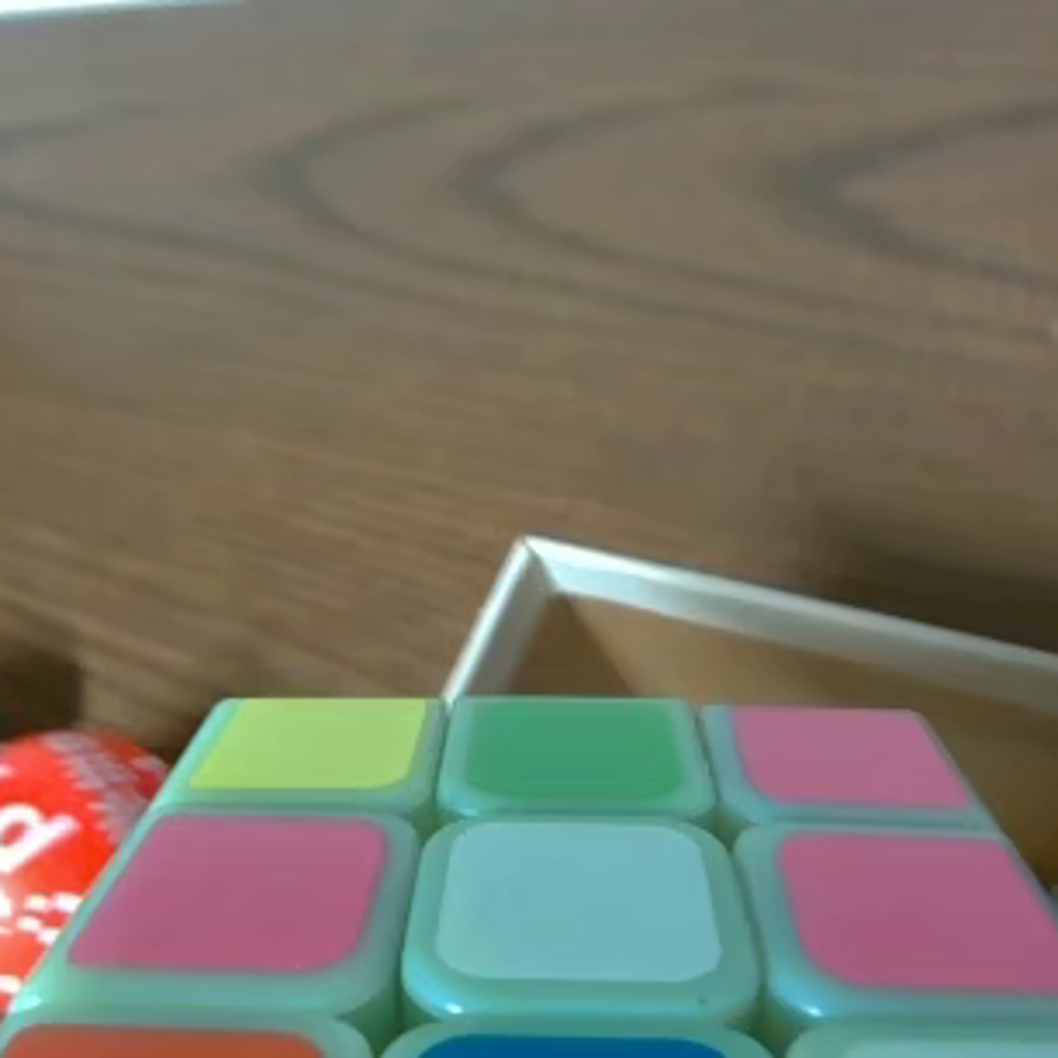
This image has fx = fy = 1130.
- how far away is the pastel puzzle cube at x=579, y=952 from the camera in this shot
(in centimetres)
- Around 7.3 cm
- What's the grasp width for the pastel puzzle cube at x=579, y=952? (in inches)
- Around 0.9 in
